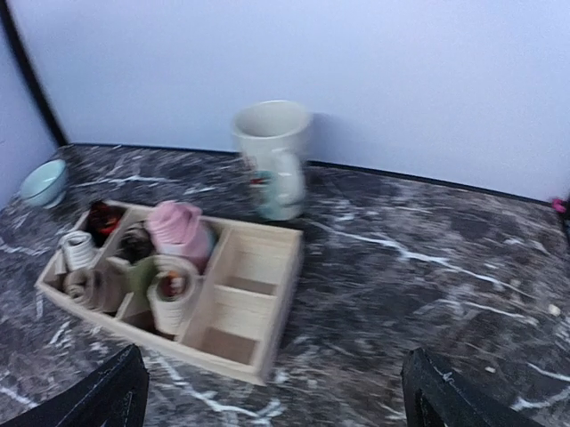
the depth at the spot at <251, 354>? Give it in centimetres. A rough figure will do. It's roughly 29 centimetres from the lens.
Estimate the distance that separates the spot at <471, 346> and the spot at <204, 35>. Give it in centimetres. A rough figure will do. approx 55 centimetres
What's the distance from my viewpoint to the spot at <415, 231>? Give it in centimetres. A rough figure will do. About 38 centimetres from the camera.
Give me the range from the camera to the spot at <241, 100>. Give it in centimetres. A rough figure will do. Roughly 48 centimetres from the viewpoint.
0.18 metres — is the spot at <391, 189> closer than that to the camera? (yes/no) no
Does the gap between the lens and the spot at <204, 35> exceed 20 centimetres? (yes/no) yes
